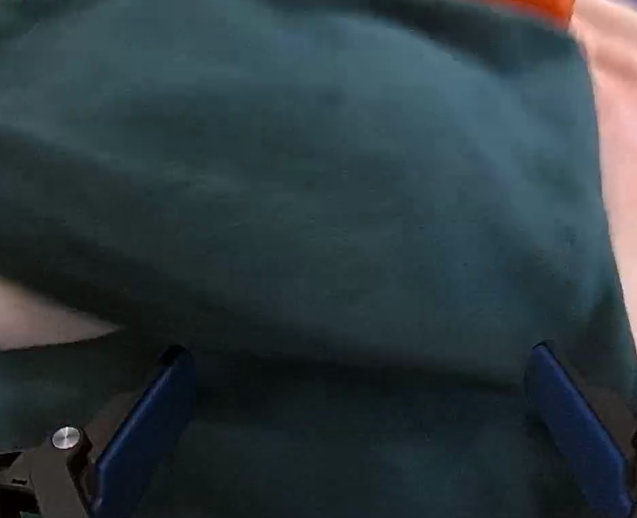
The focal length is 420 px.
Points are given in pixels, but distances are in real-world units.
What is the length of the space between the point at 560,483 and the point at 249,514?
0.271 feet

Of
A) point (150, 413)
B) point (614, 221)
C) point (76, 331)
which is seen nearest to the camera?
point (150, 413)

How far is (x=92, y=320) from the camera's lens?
106 millimetres

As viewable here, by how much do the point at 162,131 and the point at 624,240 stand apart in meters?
0.192

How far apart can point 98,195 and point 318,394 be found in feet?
0.255

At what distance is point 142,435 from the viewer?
80mm

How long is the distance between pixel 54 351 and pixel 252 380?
0.062 m

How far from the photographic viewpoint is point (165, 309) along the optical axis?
3.85 inches

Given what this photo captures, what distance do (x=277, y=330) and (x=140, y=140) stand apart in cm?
6.0

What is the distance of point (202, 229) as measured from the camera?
0.095m

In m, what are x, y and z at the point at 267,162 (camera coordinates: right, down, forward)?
(-0.013, -0.024, 0.101)

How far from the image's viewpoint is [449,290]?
10.0cm

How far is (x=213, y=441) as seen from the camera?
0.331ft

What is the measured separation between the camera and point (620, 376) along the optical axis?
0.100 m

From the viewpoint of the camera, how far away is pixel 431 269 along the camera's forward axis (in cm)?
10.0

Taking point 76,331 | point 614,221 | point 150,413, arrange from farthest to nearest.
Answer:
point 614,221
point 76,331
point 150,413

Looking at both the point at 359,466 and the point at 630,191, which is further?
the point at 630,191

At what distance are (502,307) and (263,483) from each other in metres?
0.077

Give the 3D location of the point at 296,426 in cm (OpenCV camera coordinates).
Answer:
(-0.7, 4.4, 10.4)

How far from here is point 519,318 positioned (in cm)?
10.2

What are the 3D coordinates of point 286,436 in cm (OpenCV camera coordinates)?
(-0.9, 4.7, 10.2)
